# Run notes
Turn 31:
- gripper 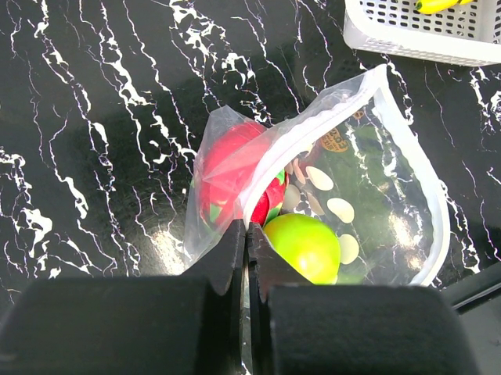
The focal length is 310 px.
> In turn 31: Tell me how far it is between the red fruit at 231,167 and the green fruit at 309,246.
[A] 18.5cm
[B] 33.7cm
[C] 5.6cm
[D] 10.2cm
[D]
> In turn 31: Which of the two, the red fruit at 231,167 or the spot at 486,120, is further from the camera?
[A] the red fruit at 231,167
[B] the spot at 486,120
[B]
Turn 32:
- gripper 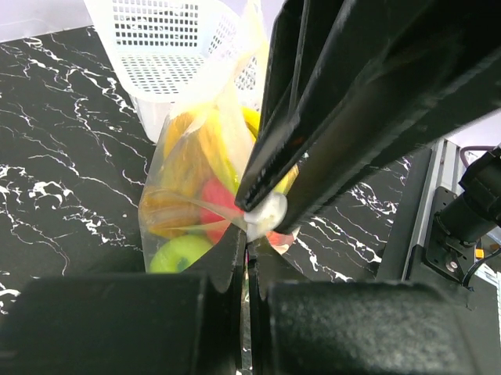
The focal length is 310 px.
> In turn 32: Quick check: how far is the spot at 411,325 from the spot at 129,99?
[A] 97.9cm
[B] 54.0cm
[B]
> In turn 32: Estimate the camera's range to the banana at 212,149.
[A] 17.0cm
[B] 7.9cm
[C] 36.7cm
[A]
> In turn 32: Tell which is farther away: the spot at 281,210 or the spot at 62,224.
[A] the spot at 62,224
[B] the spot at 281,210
[A]
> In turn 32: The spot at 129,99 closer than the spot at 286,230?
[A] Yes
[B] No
[B]
